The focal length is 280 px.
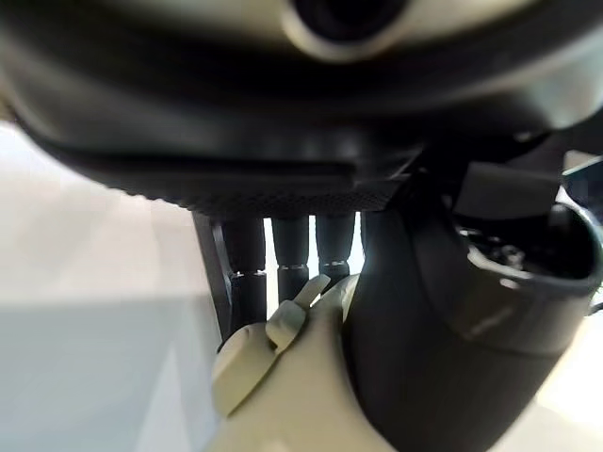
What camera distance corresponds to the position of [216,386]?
89 mm

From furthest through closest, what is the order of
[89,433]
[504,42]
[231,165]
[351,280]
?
[89,433] → [351,280] → [231,165] → [504,42]

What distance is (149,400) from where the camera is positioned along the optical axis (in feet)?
0.817

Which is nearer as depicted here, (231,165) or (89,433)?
(231,165)

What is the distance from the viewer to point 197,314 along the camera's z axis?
0.318 meters

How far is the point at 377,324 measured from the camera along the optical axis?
73 millimetres

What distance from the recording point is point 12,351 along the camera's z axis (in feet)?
0.631

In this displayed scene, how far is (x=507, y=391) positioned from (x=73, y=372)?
0.923 ft

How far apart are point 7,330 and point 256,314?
0.651 ft

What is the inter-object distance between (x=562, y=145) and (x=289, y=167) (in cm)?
5.8

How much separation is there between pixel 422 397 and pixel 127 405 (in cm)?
26.6

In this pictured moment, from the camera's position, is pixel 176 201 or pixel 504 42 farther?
pixel 176 201

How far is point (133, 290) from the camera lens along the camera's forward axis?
0.271 metres

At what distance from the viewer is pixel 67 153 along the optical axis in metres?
0.059

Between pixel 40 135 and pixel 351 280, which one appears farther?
pixel 351 280

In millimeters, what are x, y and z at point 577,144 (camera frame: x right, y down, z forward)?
(55, -20, 59)

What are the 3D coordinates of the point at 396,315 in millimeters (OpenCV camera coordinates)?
(19, 18, 68)

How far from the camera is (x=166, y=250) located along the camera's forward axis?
0.310 meters

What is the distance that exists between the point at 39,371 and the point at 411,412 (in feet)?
0.855

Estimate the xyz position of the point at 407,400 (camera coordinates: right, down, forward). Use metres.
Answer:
(0.022, 0.039, 0.068)

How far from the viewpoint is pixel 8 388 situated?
0.606ft

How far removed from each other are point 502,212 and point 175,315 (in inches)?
12.29

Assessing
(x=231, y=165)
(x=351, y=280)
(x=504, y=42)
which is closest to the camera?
(x=504, y=42)
